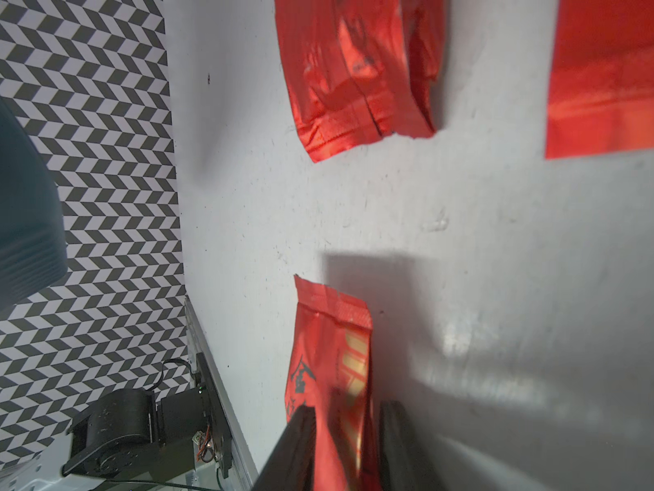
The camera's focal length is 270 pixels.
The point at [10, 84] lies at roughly 43.1 centimetres from the camera.
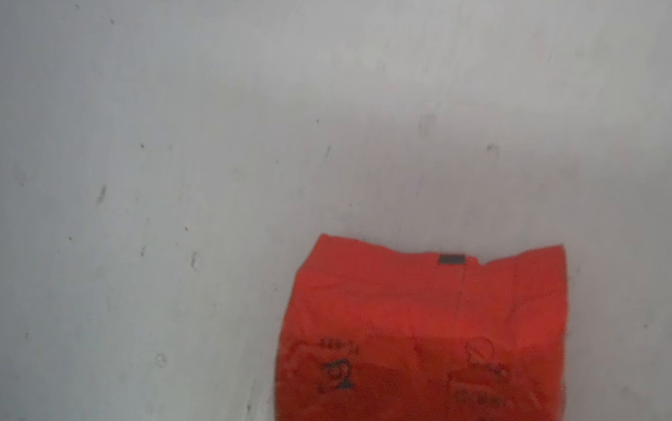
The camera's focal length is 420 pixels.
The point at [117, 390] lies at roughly 12.8 centimetres from the camera.
